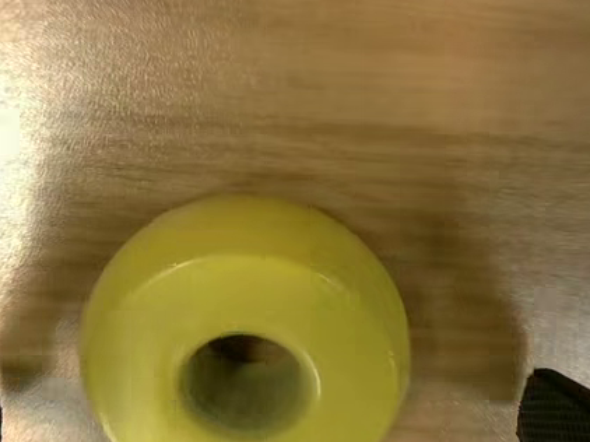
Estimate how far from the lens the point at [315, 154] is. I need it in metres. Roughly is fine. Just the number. 0.08
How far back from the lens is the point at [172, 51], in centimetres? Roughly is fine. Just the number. 8
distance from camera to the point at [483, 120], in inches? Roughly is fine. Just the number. 3
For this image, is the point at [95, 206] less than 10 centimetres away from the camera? Yep.
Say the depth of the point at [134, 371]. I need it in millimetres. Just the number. 73
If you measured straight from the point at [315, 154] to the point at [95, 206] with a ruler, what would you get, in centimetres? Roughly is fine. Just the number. 4
